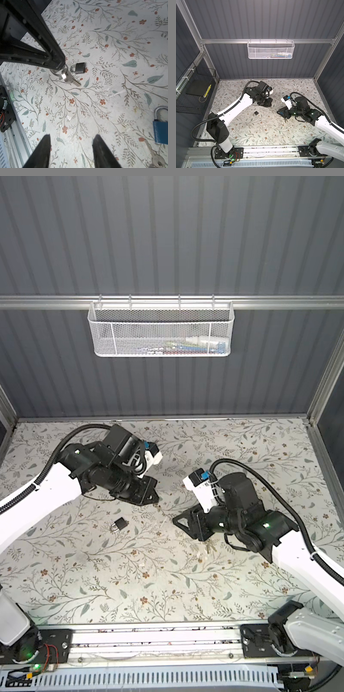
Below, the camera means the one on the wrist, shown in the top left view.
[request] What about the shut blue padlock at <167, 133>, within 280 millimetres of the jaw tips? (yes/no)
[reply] Yes
